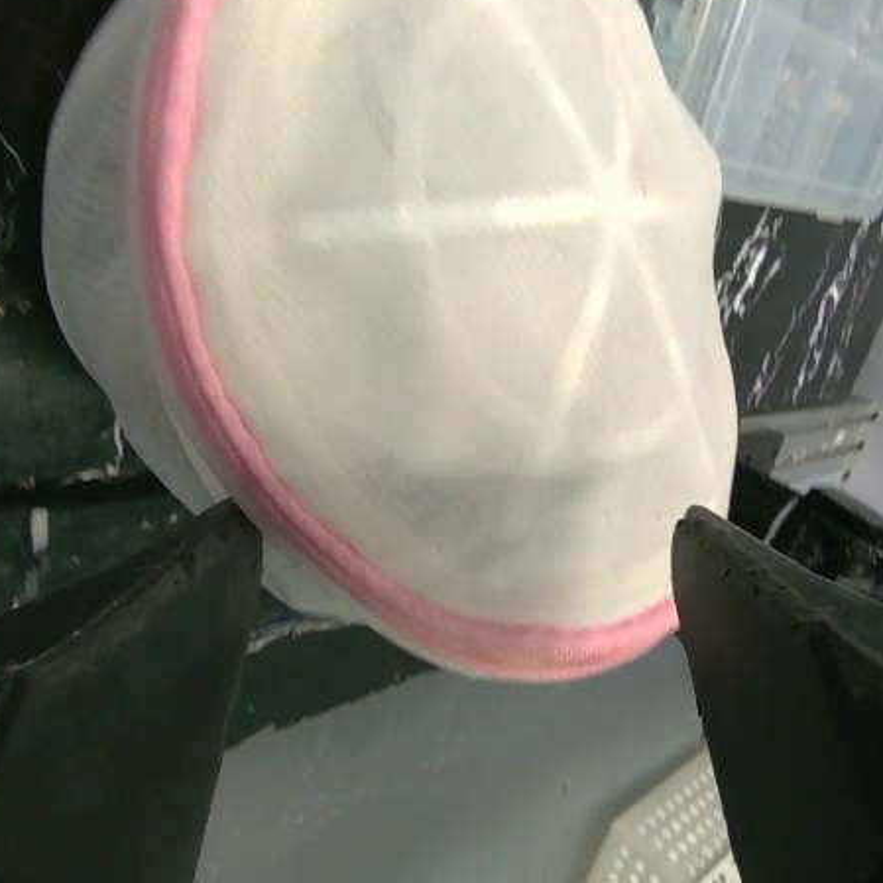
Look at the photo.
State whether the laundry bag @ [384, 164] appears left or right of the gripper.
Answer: Left
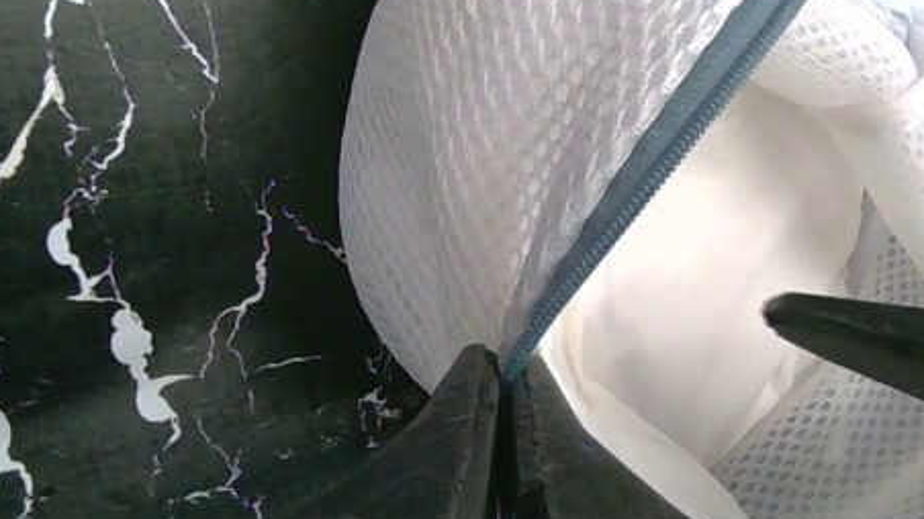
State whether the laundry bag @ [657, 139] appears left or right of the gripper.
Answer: Right
